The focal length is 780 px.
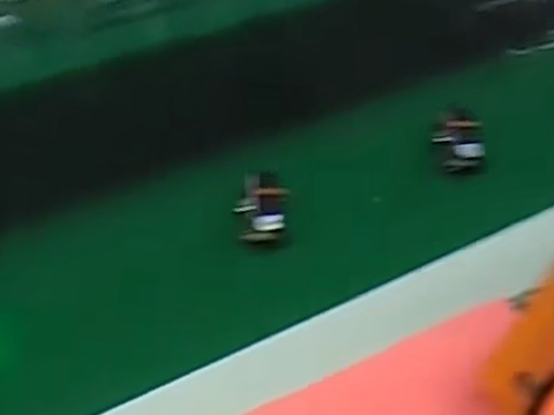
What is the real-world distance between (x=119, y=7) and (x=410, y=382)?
38.6cm

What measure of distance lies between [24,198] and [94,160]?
71 mm

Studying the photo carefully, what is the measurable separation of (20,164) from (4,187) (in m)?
0.024

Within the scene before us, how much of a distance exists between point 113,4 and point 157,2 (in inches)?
1.37

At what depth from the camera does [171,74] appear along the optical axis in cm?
71.0

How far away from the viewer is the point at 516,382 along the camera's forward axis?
307mm

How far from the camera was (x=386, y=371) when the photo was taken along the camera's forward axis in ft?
1.223

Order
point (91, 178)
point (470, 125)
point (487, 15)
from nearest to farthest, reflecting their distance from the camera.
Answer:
1. point (470, 125)
2. point (487, 15)
3. point (91, 178)

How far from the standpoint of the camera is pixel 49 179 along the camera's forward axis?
0.692 meters

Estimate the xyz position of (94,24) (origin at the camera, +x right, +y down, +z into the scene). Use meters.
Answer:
(-0.145, -0.145, 0.611)

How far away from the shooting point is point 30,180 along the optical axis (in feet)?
2.241

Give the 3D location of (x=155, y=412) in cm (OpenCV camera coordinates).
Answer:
(-5.8, 9.8, 37.1)

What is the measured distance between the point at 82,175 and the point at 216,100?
0.472ft

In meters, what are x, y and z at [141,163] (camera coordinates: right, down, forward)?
(-0.128, -0.042, 0.731)

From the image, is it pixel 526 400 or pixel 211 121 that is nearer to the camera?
pixel 526 400

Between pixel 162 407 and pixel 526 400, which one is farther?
pixel 162 407

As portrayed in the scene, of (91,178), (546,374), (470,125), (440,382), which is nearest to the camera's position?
(546,374)

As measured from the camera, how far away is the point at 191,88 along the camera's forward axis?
724 mm

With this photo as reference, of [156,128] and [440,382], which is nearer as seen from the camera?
[440,382]

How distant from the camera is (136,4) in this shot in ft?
2.003

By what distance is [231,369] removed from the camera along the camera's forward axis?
38.9 centimetres

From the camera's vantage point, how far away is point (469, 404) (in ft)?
1.166
